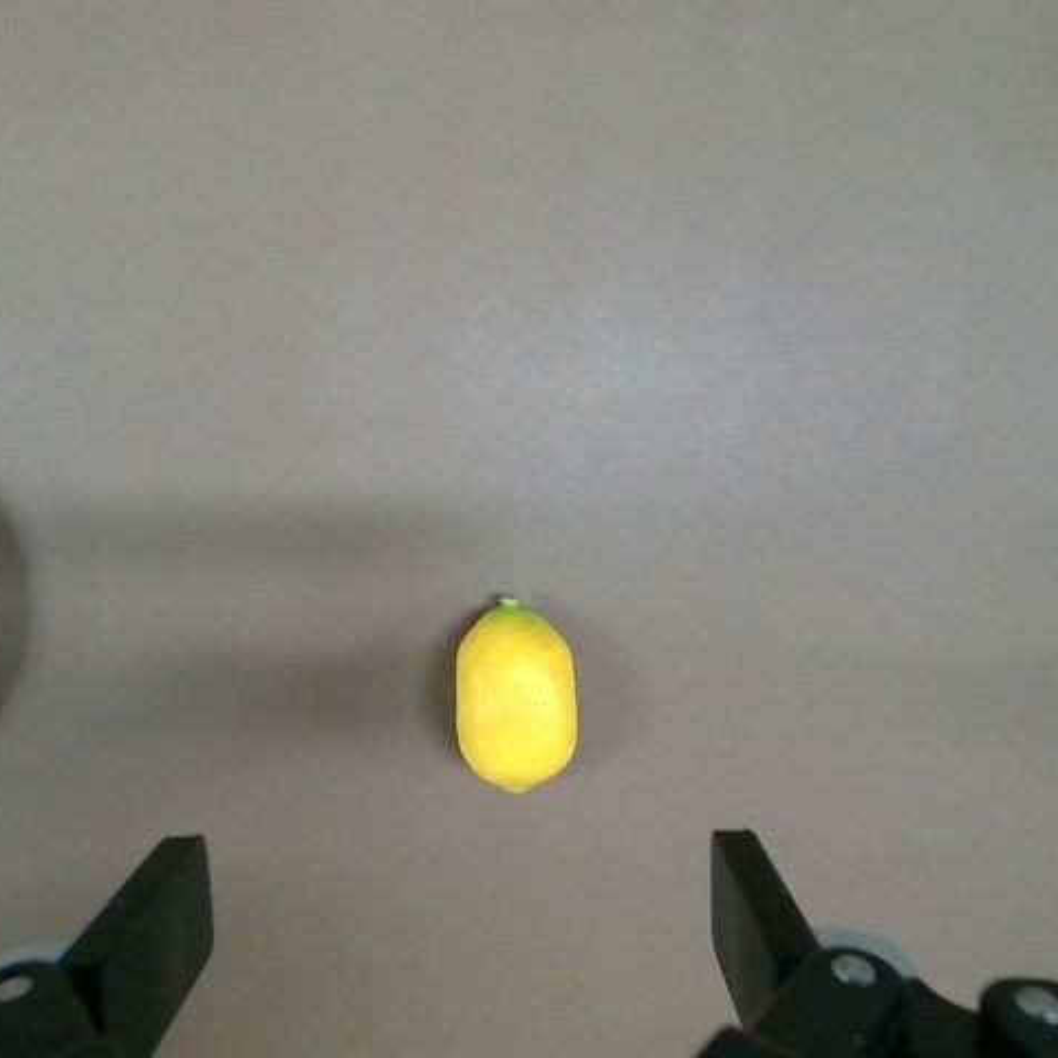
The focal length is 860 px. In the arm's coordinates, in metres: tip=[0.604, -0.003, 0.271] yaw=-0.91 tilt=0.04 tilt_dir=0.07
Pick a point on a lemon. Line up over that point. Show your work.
Lemon: at (519, 695)
Going straight down, the gripper lands at: (480, 611)
Error right in the picture ≈ 0.017 m
Error up in the picture ≈ -0.031 m
Picture right, in the arm's axes = (cos(yaw), sin(yaw)) = (cos(-0.91), sin(-0.91)) = (0.614, -0.790)
Picture up, in the arm's axes = (-sin(yaw), cos(yaw)) = (0.790, 0.614)
Move = error right × picture right + error up × picture up = 0.017 × (0.614, -0.790) + (-0.031) × (0.790, 0.614) = (-0.014, -0.032) m
New position = tip + move = (0.604, -0.003) + (-0.014, -0.032) = (0.590, -0.035) m
Distance to move = √((-0.014)² + (-0.032)²) = 0.035 m
Already lined up (within 0.02 m)? 0.035 ≥ 0.02, so no
